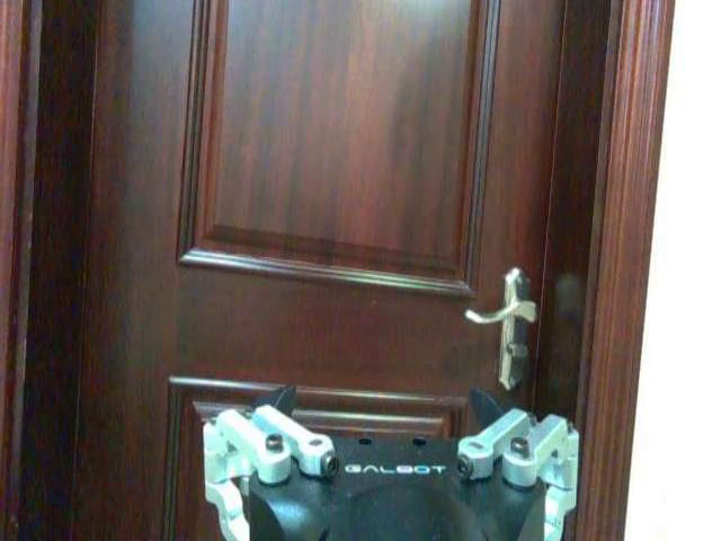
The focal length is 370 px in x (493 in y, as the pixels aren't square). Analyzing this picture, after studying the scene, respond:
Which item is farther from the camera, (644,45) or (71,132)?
(644,45)

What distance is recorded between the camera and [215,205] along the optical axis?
512 millimetres

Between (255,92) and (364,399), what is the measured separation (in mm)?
369

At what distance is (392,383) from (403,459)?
0.423 metres

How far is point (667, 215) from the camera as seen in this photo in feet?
1.696

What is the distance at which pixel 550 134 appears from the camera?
0.584m

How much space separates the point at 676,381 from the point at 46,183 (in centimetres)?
83.4

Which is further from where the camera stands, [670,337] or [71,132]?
[670,337]

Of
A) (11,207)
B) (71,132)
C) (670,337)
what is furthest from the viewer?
(670,337)

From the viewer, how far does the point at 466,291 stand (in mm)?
567

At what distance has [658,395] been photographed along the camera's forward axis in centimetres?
51.7

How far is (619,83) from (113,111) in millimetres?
679

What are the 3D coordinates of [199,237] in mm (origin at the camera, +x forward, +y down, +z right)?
(509, -40, -232)

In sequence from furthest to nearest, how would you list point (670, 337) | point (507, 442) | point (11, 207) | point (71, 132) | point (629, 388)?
point (670, 337) > point (629, 388) > point (71, 132) > point (11, 207) > point (507, 442)

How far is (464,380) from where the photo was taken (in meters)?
0.567

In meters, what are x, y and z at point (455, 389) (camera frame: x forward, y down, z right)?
(0.565, 0.132, 0.138)

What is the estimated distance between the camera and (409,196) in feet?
1.817

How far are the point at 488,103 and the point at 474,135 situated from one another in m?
0.045

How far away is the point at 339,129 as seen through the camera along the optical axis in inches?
21.21

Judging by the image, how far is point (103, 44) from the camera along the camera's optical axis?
1.579 ft

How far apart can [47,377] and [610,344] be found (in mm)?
702

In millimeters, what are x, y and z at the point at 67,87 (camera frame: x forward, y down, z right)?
(432, -167, -356)

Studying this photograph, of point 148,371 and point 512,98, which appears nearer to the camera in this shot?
point 148,371
